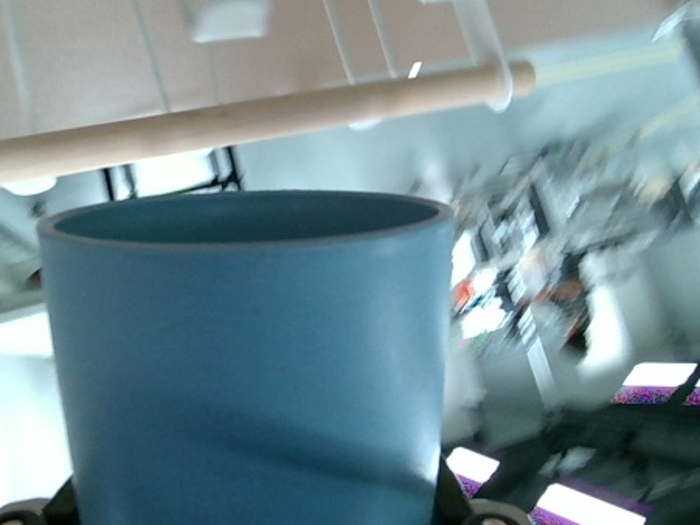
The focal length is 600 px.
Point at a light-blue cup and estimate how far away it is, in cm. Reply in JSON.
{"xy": [250, 390], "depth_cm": 8.4}
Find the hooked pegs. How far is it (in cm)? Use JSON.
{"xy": [232, 10], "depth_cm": 22.8}
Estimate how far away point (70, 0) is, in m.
0.375
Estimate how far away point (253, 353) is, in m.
0.083
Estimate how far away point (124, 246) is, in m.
0.082
